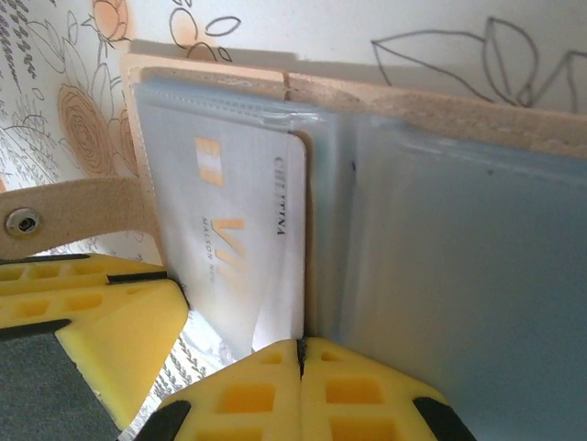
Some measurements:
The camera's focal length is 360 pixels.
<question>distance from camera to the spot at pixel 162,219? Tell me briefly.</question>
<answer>The spot at pixel 162,219 sits 116 mm from the camera.</answer>
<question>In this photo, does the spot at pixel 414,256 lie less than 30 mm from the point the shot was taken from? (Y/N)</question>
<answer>N</answer>
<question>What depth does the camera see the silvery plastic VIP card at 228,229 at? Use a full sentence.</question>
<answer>Along the camera's viewing axis, the silvery plastic VIP card at 228,229 is 93 mm out.</answer>
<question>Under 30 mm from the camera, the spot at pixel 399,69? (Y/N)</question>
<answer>N</answer>
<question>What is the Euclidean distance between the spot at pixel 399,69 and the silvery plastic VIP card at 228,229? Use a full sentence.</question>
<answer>The 3D distance between the spot at pixel 399,69 and the silvery plastic VIP card at 228,229 comes to 56 mm.</answer>
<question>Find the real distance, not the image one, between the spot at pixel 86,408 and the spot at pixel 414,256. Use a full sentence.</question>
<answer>Measured in 3D, the distance from the spot at pixel 86,408 to the spot at pixel 414,256 is 90 mm.</answer>
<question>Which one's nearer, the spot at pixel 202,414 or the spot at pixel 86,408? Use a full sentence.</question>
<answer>When the spot at pixel 202,414 and the spot at pixel 86,408 are compared by distance to the camera, the closer is the spot at pixel 202,414.</answer>
